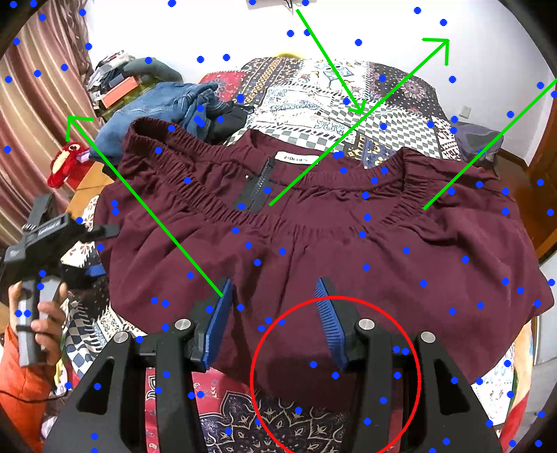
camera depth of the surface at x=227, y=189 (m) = 0.247
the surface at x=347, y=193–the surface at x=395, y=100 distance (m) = 0.421
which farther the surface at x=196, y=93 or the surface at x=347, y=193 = surface at x=196, y=93
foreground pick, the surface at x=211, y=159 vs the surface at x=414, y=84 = surface at x=211, y=159
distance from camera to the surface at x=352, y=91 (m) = 0.439
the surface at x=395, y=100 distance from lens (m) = 0.412
